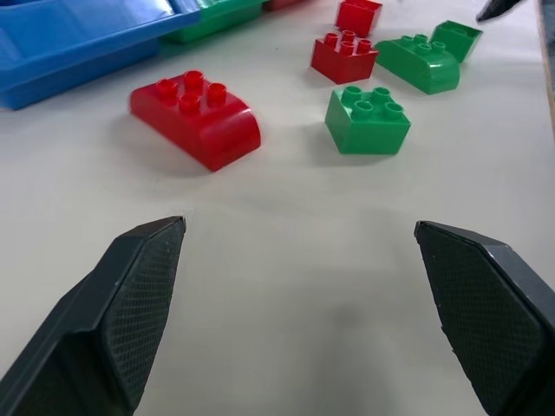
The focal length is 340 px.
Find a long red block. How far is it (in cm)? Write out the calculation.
Location: (195, 118)
Endpoints: (156, 83), (250, 152)
Span in pixels = sqrt((250 - 156)^2 + (152 - 83)^2) = 117 px
Physical span ≈ 5.2 cm
Depth = focal length * physical span / span in pixels = 340 * 5.2 / 117 = 15.1 cm
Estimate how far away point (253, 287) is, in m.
0.107
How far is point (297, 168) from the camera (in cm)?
15.7
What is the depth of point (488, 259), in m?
0.069
